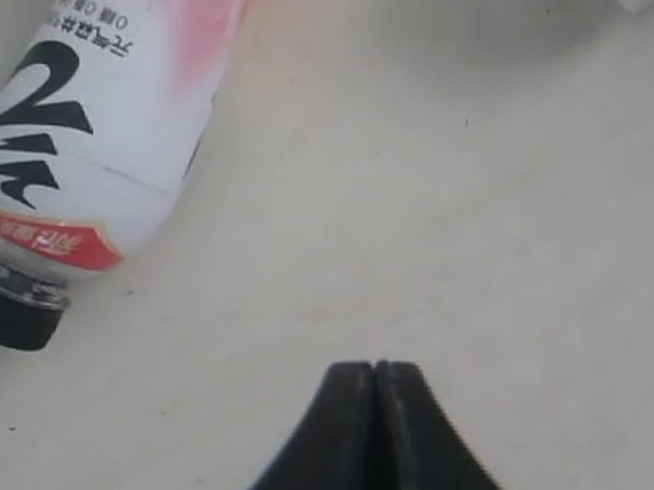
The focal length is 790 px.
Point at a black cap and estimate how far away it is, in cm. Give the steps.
Position in the image: (7, 322)
Endpoints: (1, 344), (16, 300)
Span in the image = √((16 - 1)² + (344 - 300)²) = 46 px
Physical span ≈ 1.6 cm
Depth = focal length × physical span / span in the image = 790 × 1.6 / 46 = 27.5 cm
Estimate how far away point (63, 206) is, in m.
0.249
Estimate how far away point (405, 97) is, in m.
0.304
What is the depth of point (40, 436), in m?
0.308
